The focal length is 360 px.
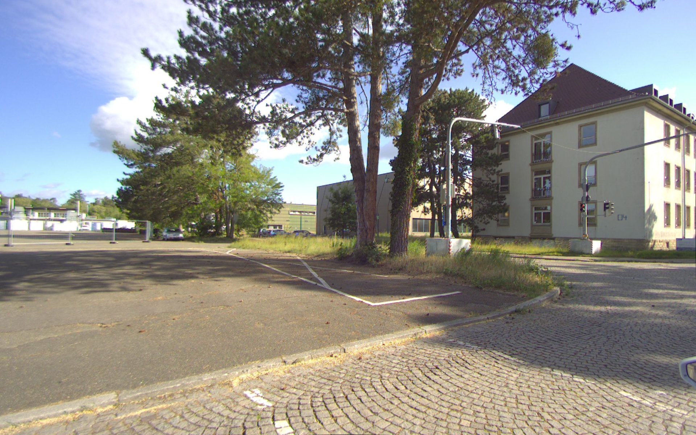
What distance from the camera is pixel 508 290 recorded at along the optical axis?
8.13 metres

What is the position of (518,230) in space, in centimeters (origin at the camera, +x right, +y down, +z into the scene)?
(1785, 103, 3788)

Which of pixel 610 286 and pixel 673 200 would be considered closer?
pixel 610 286

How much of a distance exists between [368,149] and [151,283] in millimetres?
8480

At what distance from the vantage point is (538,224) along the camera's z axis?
36.1 meters

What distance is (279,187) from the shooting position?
42306mm

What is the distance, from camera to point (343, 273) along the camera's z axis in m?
10.0

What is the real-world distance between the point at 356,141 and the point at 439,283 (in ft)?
23.6

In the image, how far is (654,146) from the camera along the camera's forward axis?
3110 cm

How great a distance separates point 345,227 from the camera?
45.8 meters

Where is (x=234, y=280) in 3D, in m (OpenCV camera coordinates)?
(-2.84, 1.42, 8.72)

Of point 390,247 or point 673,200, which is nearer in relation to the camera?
point 390,247

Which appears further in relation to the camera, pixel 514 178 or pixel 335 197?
pixel 335 197

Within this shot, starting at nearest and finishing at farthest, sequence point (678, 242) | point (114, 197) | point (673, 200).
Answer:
point (678, 242) → point (673, 200) → point (114, 197)

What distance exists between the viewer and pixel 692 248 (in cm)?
2609

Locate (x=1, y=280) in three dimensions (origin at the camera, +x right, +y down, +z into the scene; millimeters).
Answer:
(-7504, 1244, 7684)

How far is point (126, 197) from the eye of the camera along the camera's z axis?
40.4m

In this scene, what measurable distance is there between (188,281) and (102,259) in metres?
4.93

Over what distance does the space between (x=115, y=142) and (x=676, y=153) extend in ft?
193

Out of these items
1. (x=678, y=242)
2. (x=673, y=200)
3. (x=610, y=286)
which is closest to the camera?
(x=610, y=286)

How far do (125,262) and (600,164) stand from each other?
36199 millimetres

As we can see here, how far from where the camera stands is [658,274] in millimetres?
12248

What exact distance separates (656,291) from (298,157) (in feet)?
50.9
